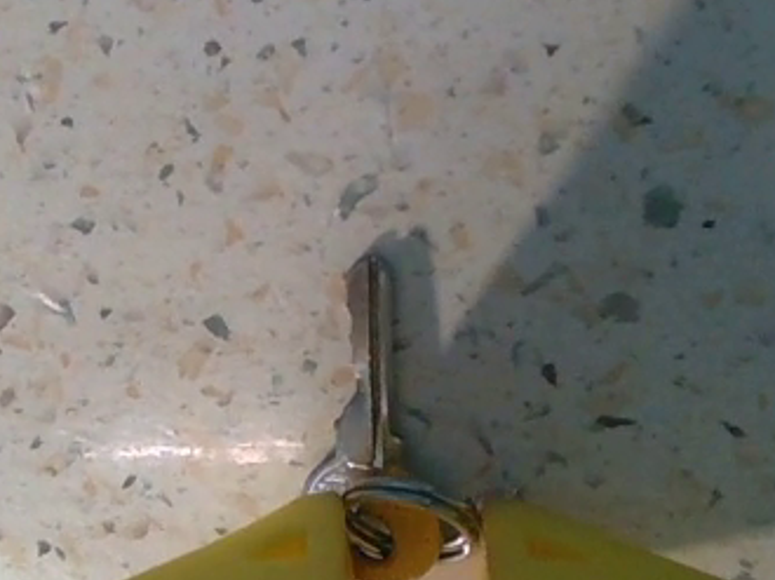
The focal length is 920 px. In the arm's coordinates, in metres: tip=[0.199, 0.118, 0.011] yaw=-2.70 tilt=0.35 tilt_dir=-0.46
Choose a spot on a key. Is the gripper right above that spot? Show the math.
Key: at (372, 367)
Spot straight below the gripper: (418, 550)
Gap right in the image ≈ -0.005 m
Gap up in the image ≈ 0.018 m
Image right, in the arm's axes = (cos(yaw), sin(yaw)) = (cos(-2.70), sin(-2.70)) = (-0.904, -0.427)
Image up, in the arm's axes = (-sin(yaw), cos(yaw)) = (0.427, -0.904)
Move = gap right × image right + gap up × image up = -0.005 × (-0.904, -0.427) + 0.018 × (0.427, -0.904) = (0.012, -0.014) m
New position = tip + move = (0.199, 0.118) + (0.012, -0.014) = (0.211, 0.104) m
Distance to move = √(0.012² + (-0.014)²) = 0.018 m
Lined up (within 0.02 m)? 0.018 < 0.02, so yes
